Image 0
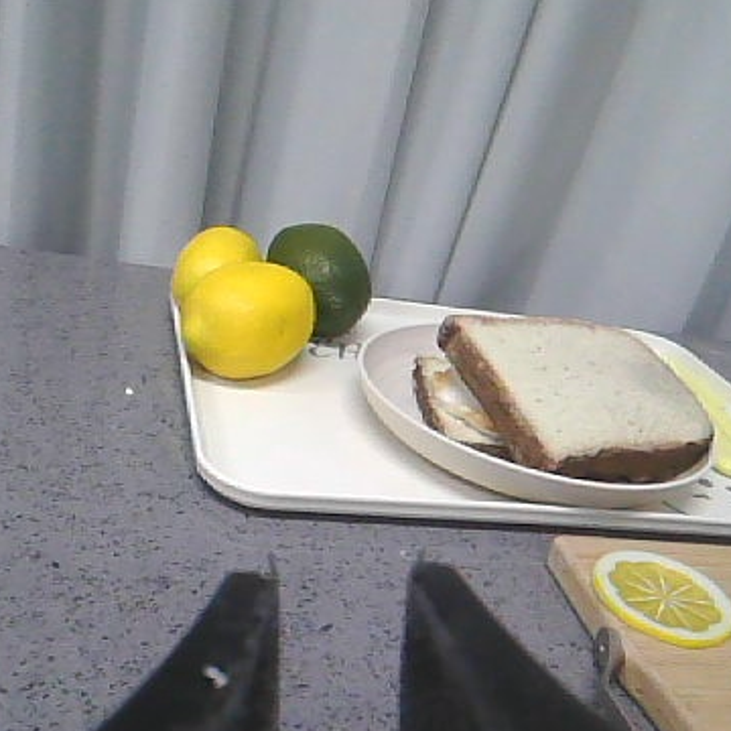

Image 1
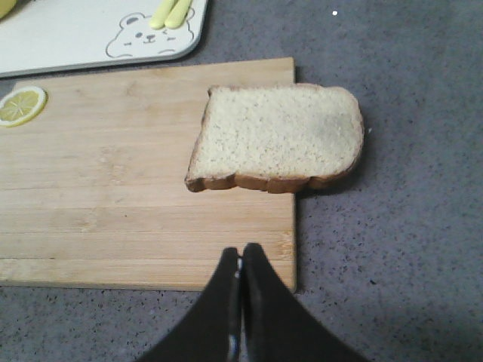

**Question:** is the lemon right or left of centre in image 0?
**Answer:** left

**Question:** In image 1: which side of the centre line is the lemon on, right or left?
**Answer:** left

